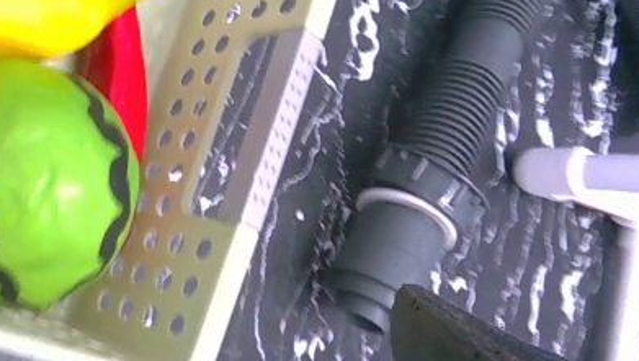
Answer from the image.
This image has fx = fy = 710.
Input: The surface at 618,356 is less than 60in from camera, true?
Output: Yes
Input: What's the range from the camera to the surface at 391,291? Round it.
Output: 15in
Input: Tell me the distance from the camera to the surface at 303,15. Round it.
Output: 11in
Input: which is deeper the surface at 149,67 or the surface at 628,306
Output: The surface at 628,306
